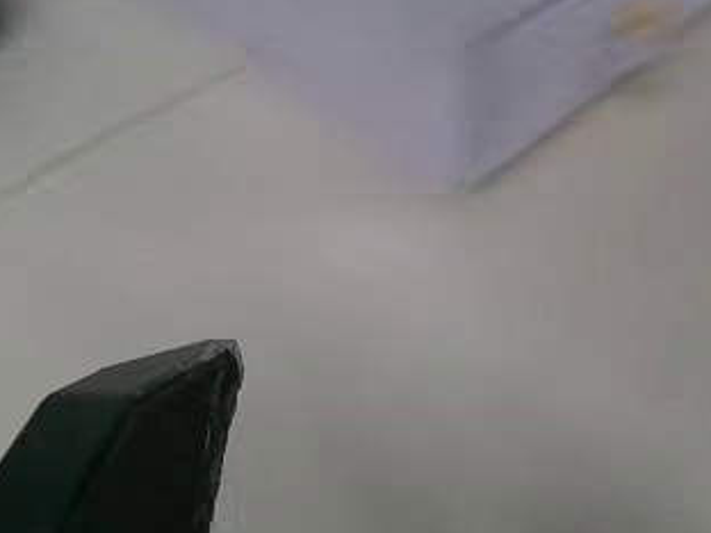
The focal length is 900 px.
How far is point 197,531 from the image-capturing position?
0.285 feet

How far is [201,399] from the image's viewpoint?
0.090 metres

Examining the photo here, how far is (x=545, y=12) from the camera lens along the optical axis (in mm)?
256

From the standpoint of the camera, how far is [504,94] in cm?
26.9

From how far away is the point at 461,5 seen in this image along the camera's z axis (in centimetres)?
23.5

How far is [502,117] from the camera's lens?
0.275m
